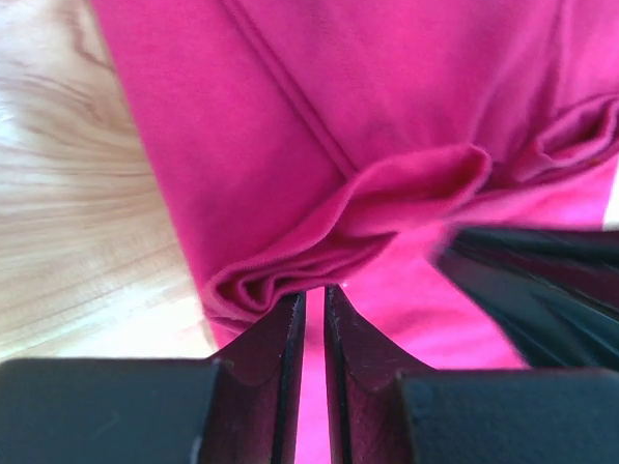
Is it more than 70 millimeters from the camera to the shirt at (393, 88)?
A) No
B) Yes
B
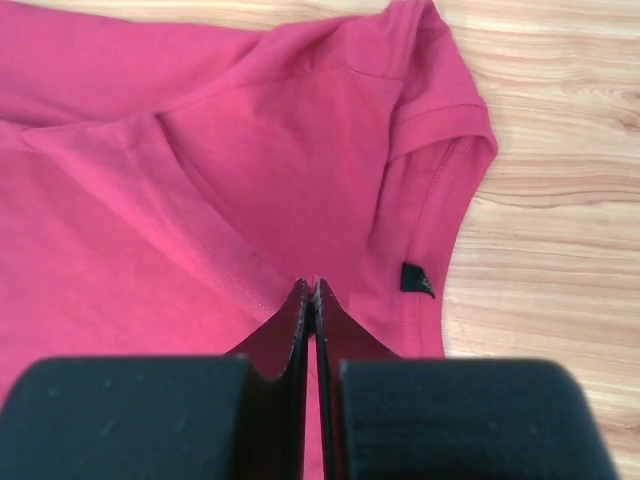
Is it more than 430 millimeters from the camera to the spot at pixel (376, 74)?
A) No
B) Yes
A
